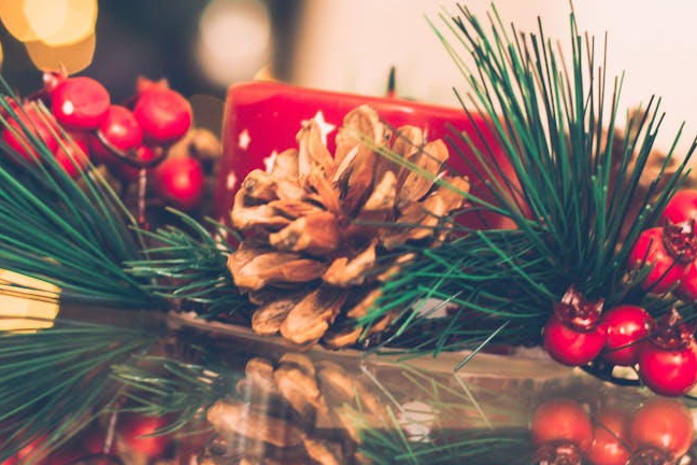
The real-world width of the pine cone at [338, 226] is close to 6 centimetres.
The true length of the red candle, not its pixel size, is 7 centimetres.
